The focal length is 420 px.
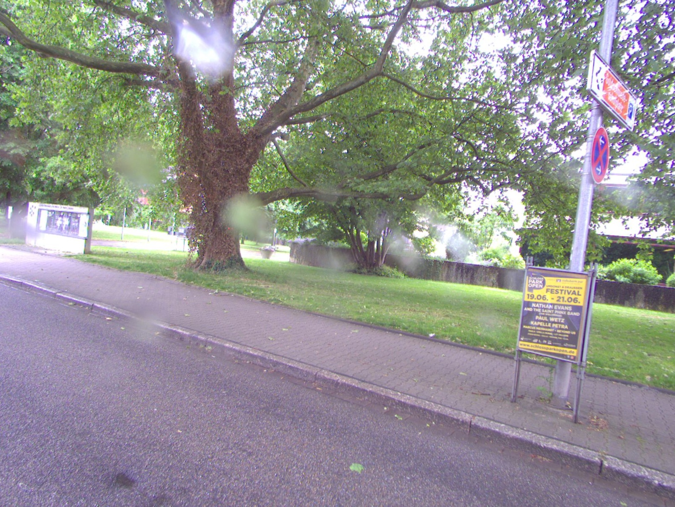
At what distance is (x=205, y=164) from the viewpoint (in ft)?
40.6

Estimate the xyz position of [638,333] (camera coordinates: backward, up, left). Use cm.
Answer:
(-1091, -207, -811)

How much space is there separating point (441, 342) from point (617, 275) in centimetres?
2014

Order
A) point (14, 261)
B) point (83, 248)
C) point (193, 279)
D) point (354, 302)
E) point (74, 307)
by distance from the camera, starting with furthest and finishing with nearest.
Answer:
1. point (83, 248)
2. point (14, 261)
3. point (193, 279)
4. point (354, 302)
5. point (74, 307)

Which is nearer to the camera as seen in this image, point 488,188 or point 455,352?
point 455,352

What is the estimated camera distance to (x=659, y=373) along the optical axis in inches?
243

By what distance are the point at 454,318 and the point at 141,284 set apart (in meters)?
7.96

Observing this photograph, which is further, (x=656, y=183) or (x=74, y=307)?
(x=74, y=307)

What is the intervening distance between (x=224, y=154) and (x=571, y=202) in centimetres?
1160

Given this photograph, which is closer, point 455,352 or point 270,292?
point 455,352

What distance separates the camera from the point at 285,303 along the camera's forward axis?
967 cm

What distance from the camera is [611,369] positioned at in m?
6.28

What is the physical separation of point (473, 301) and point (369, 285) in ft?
13.9

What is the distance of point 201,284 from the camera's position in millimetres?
11312

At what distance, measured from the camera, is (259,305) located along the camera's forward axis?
376 inches

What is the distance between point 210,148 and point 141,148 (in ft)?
36.6

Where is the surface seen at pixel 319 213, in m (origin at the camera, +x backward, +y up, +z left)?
(-27.86, 2.55, 1.15)

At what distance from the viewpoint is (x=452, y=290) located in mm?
19004

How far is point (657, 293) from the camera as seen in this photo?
21128 millimetres

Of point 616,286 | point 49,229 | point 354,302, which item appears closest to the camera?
point 354,302

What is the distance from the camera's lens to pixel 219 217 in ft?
44.2

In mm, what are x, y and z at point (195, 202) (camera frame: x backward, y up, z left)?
(-12743, 1482, 4279)

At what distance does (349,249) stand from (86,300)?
21157 mm
